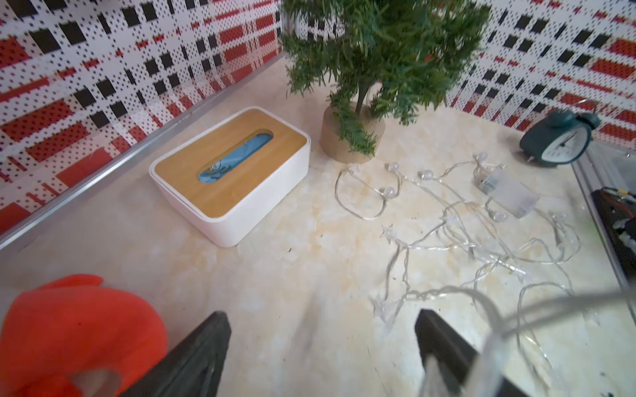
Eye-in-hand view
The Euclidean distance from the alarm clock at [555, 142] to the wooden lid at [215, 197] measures 575 millimetres.
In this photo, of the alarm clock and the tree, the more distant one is the alarm clock.
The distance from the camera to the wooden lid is 249 millimetres.
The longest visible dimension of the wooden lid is 166 millimetres.
